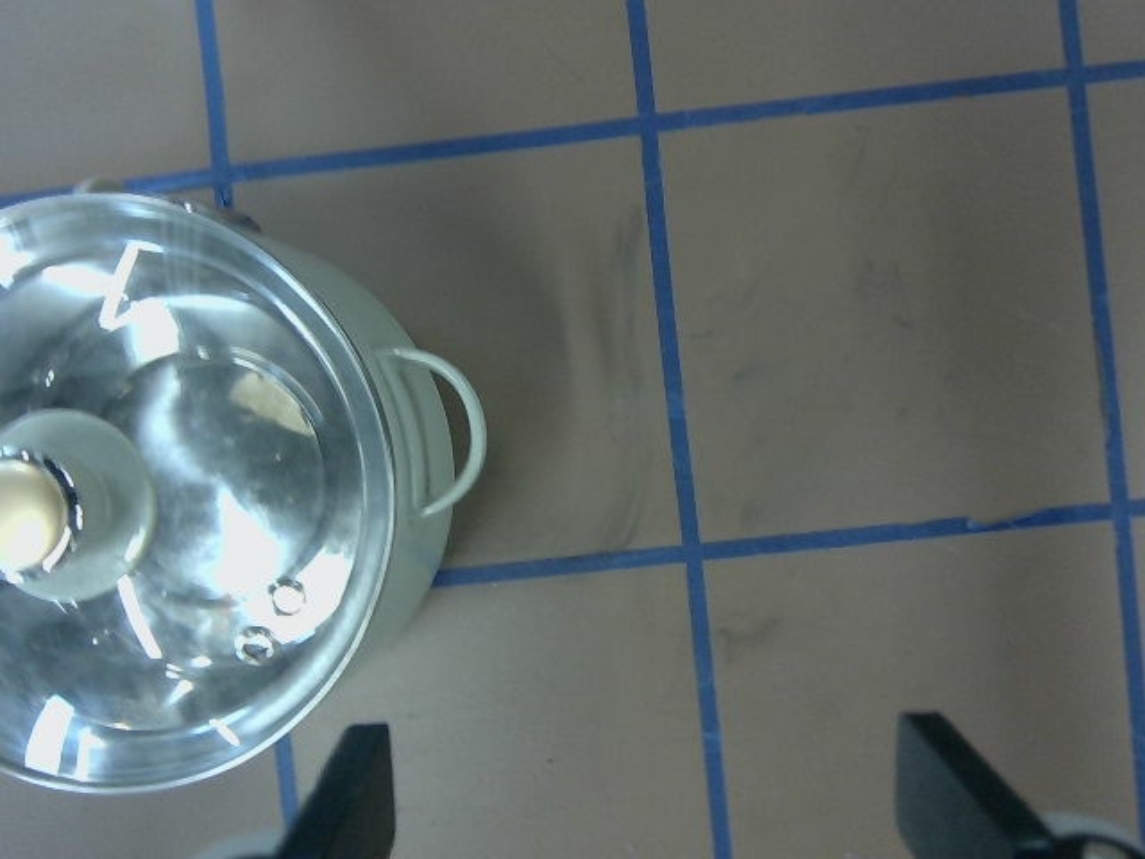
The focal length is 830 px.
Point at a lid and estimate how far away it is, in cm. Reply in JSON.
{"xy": [197, 466], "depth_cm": 40.0}
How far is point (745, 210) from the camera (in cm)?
45.6
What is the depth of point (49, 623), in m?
0.38
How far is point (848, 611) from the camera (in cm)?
46.0
